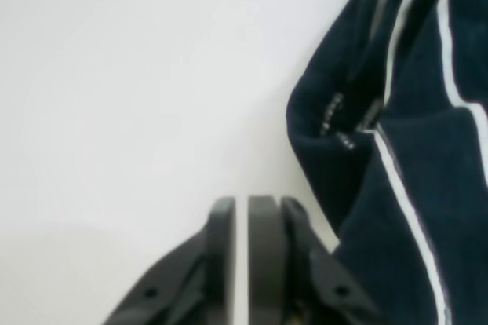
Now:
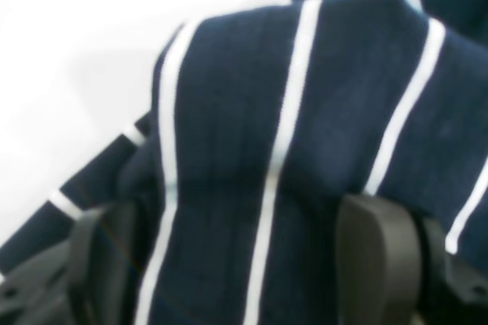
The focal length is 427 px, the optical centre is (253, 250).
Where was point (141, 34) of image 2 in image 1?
out of view
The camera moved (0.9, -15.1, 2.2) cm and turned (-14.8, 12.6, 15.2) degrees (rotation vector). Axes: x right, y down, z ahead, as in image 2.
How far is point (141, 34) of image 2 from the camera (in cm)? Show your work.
In image 1: out of view, so can't triangulate
Estimated depth ≈ 12.0 cm
